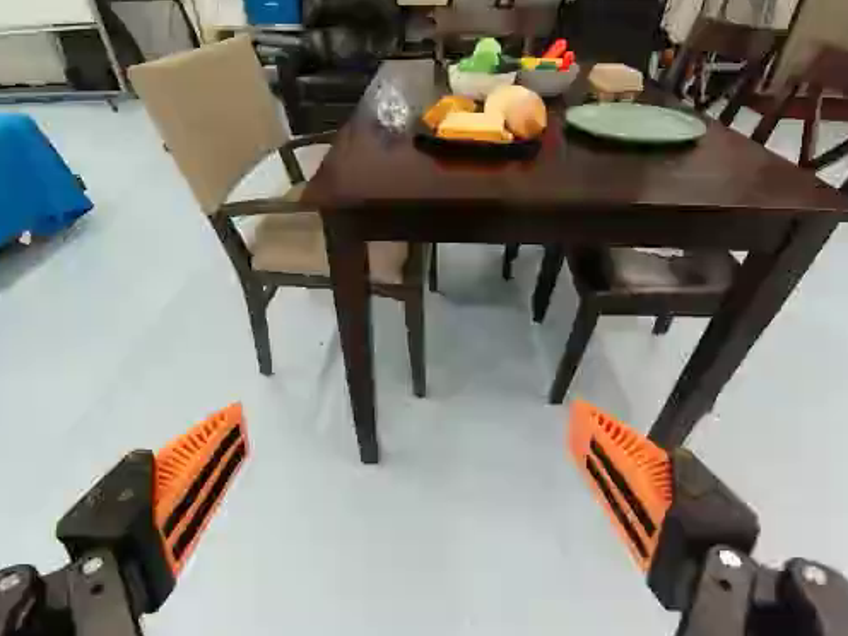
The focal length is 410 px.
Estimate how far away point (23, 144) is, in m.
1.699
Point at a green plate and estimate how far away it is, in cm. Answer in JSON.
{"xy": [621, 122], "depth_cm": 82.8}
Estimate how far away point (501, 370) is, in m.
1.266
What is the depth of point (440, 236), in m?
0.600
